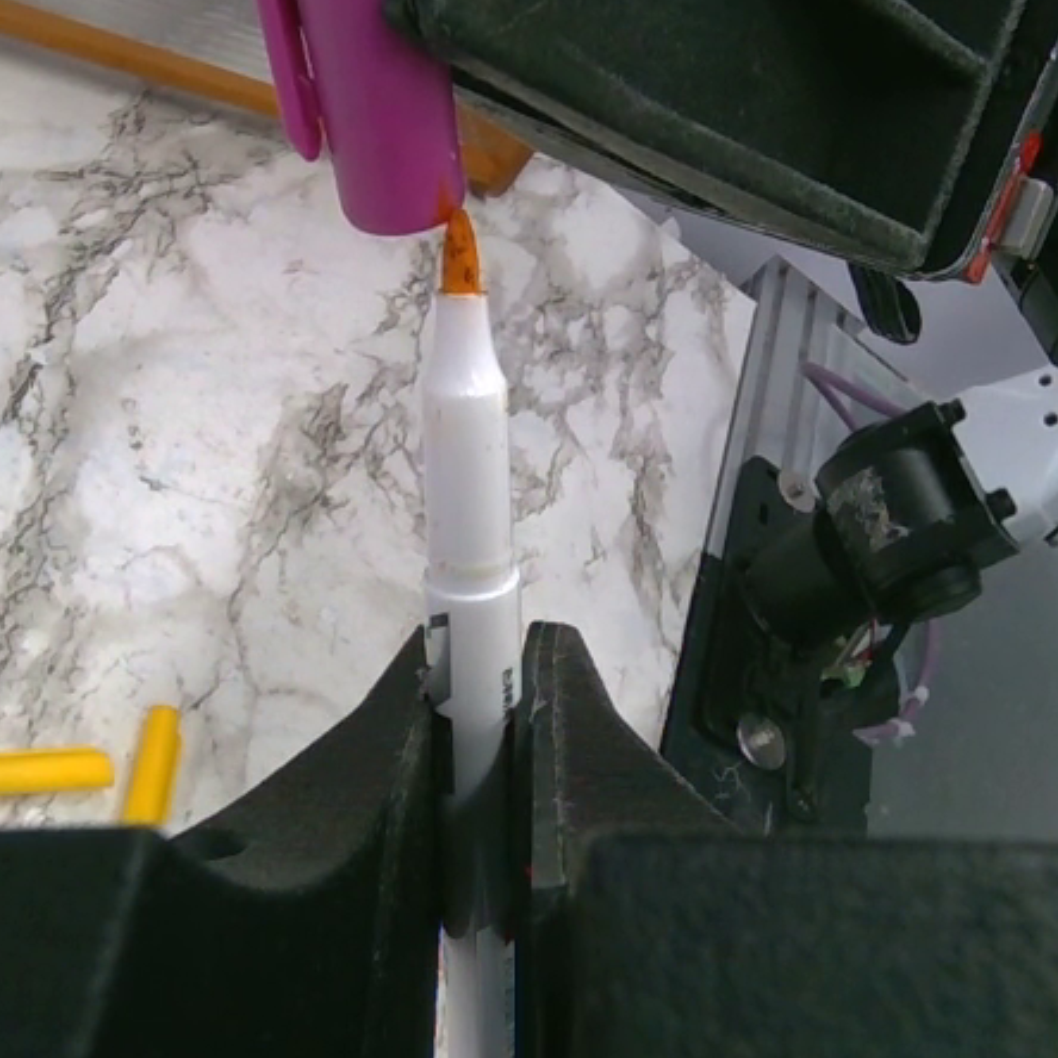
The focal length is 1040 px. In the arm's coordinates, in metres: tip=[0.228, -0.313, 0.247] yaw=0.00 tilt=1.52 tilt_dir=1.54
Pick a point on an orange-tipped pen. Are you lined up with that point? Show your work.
Orange-tipped pen: pixel (461, 277)
Where the gripper would land if it went straight down: (100, 973)
Gap right in the picture ≈ -0.037 m, after correcting for the viewing angle (in raw pixels, the point is right of the landing spot)
Gap up in the picture ≈ 0.001 m
Picture right, in the arm's axes = (cos(yaw), sin(yaw)) = (cos(0.00), sin(0.00)) = (1.000, 0.000)
Picture up, in the arm's axes = (-sin(yaw), cos(yaw)) = (0.000, 1.000)
Move = gap right * picture right + gap up * picture up = -0.037 * (1.000, 0.000) + 0.001 * (0.000, 1.000) = (-0.037, 0.001) m
Target = tip + move = (0.228, -0.313) + (-0.037, 0.001) = (0.191, -0.312) m
Length of the move = sqrt((-0.037)^2 + 0.001^2) = 0.037 m
Lined up (within 0.02 m)? 0.037 >= 0.02, so no
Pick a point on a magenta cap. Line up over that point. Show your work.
Magenta cap: pixel (361, 86)
Where the gripper would land if it went straight down: (100, 973)
Gap right in the picture ≈ -0.052 m, after correcting for the viewing angle (in raw pixels, the point is right of the landing spot)
Gap up in the picture ≈ 0.005 m
Picture right, in the arm's axes = (cos(yaw), sin(yaw)) = (cos(0.00), sin(0.00)) = (1.000, 0.000)
Picture up, in the arm's axes = (-sin(yaw), cos(yaw)) = (0.000, 1.000)
Move = gap right * picture right + gap up * picture up = -0.052 * (1.000, 0.000) + 0.005 * (0.000, 1.000) = (-0.052, 0.005) m
Target = tip + move = (0.228, -0.313) + (-0.052, 0.005) = (0.176, -0.308) m
Length of the move = sqrt((-0.052)^2 + 0.005^2) = 0.052 m
Lined up before the move (within 0.02 m)? 0.052 >= 0.02, so no
